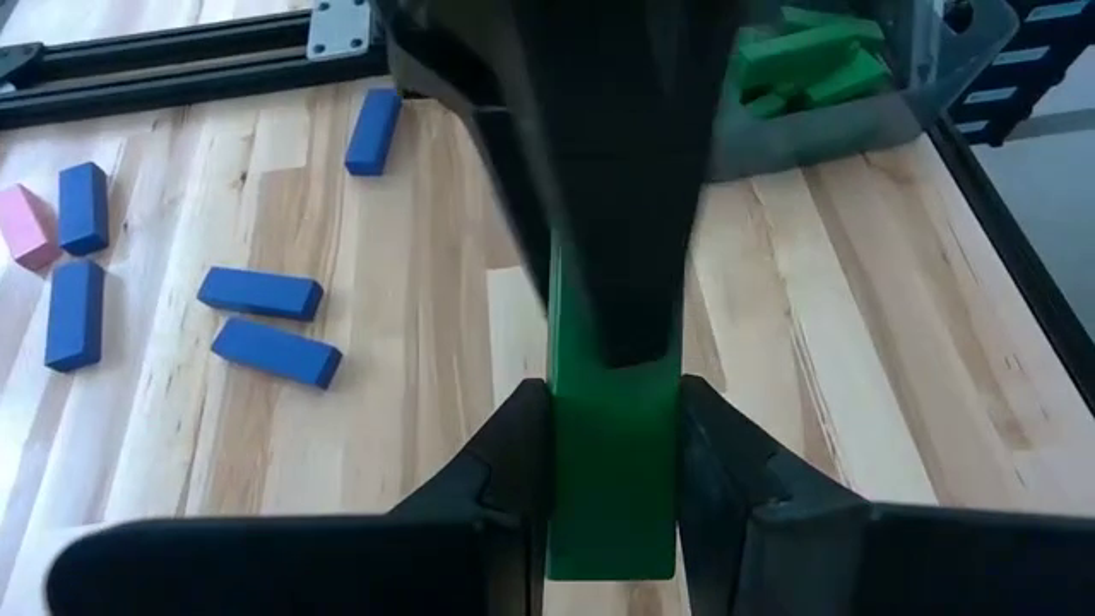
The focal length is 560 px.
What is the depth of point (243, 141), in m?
0.44
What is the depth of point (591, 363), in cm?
9.7
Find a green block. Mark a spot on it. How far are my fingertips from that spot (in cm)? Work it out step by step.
Where the fingertips would meet: pixel (602, 410), depth ≈ 11.0 cm
Green block: pixel (611, 488), depth ≈ 9.7 cm
Forward = object depth − fingertip depth = 9.7 − 11.0 = -1.3 cm
Right of the fingertips ≈ 0.0 cm
Down from the fingertips ≈ 1.2 cm
Total distance = √(forward² + right² + down²) = √((-1.3)² + 0.0² + 1.2²) = 1.8 cm
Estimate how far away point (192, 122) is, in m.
0.45
